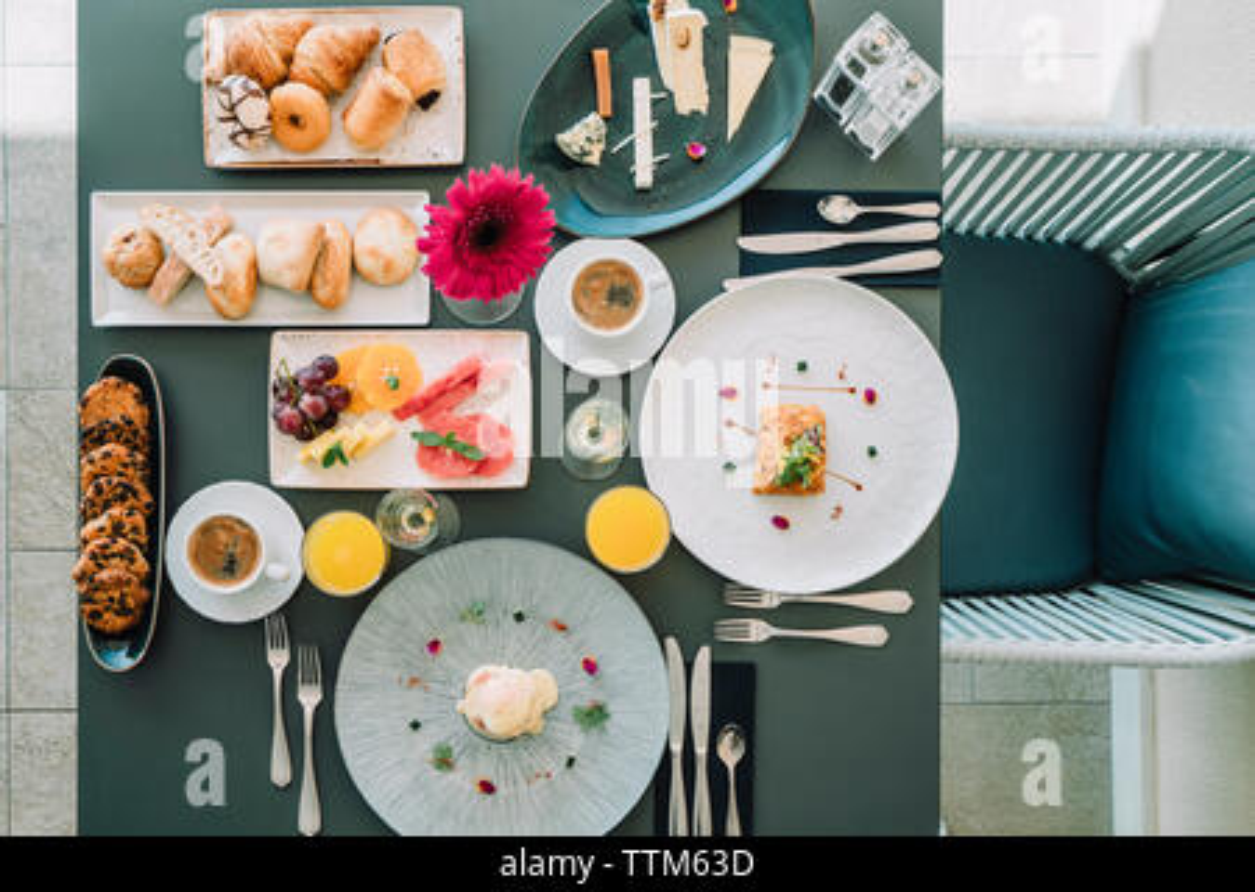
Longest side of the teal cushion at (1027,411) — how long? [cm]
41.9 centimetres, roughly.
Check whether the width of the dark bowl with bread is under 12 centimetres.
yep
will need to grip the white round plate at (503,634), how wide is it
[cm]
About 33.7 centimetres, judging by the image.
I'm curious how long the dark bowl with bread is. [cm]
Somewhere around 31.6 centimetres.
Figure out the length of the knife at (854,268). [cm]
close to 22.0 centimetres
